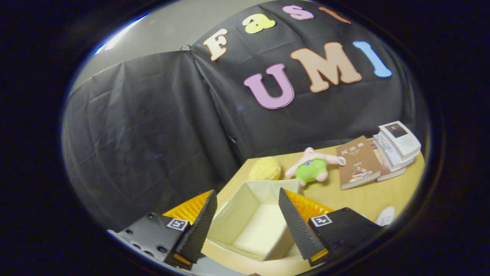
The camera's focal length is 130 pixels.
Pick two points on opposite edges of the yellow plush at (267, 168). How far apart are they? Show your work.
Actual size ≈ 15.5 cm
Edges: (250, 168), (281, 168)
Size in the image = 281 - 250 = 31 px
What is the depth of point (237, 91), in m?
0.893
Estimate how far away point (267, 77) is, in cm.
73.1
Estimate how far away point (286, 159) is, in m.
0.722
